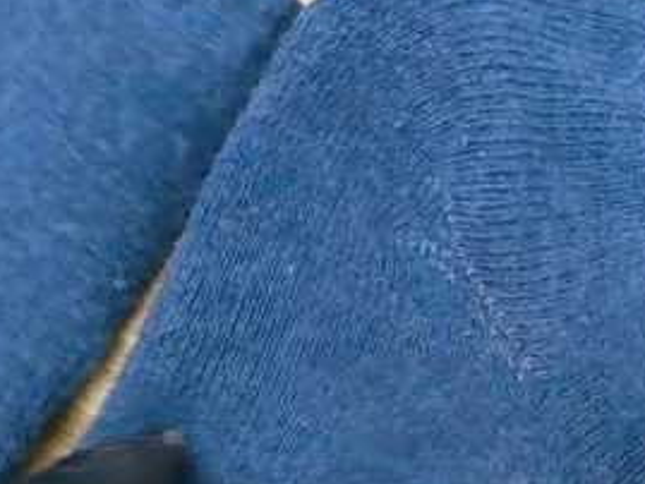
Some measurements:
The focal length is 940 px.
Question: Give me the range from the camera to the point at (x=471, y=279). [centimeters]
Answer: 11cm

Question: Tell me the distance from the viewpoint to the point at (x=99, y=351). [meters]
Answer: 0.11m

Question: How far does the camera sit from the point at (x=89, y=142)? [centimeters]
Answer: 11cm

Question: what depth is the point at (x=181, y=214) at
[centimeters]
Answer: 12cm

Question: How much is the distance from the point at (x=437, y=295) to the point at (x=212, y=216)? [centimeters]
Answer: 3cm

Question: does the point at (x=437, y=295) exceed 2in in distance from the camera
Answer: yes

